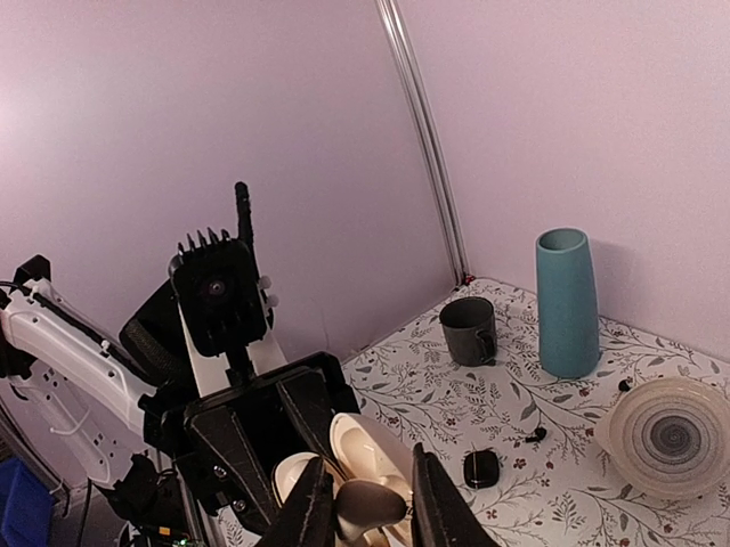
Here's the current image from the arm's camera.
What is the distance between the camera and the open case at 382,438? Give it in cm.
About 11 centimeters.
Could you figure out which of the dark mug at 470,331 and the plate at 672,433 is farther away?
The dark mug.
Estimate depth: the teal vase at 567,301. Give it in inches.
About 18 inches.
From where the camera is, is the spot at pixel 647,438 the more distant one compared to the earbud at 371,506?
Yep.
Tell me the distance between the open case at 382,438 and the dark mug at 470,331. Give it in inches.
About 19 inches.
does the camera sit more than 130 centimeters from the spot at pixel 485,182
Nope.
